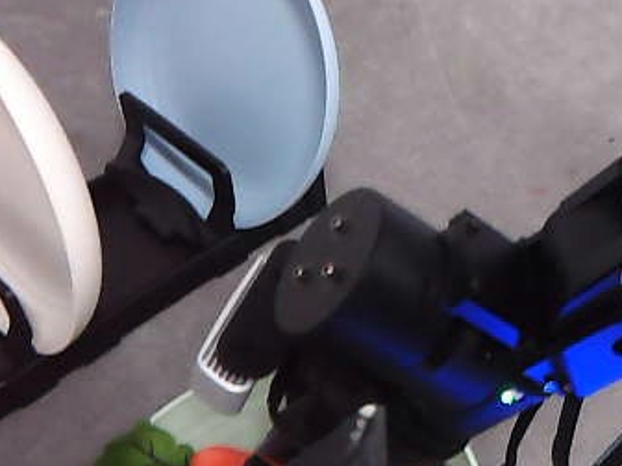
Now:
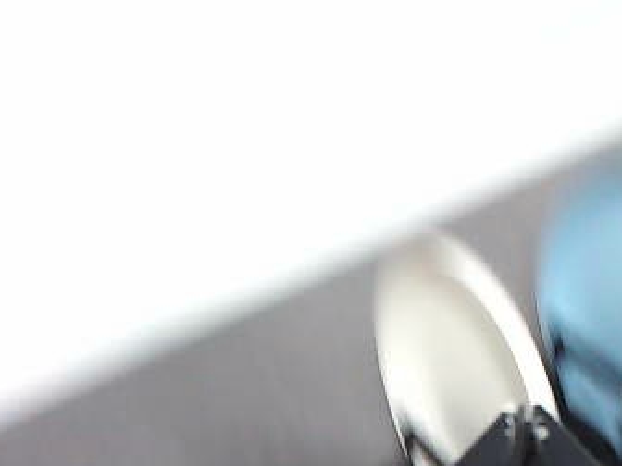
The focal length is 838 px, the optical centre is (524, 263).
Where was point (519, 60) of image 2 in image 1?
out of view
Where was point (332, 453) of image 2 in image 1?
out of view
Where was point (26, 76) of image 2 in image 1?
out of view
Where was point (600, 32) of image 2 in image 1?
out of view
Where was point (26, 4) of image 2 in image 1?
out of view
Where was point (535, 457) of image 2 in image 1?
on the gripper
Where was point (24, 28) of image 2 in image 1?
out of view
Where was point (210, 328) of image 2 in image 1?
out of view
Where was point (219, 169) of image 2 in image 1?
out of view
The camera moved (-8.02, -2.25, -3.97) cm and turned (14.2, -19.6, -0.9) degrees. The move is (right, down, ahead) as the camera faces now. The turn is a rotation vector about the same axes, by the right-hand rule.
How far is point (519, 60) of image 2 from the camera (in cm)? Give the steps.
In image 1: out of view, so can't triangulate
Depth by eye ~ 94.7 cm
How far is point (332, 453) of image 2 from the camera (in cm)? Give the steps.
In image 1: out of view, so can't triangulate
Depth by eye ~ 69.3 cm
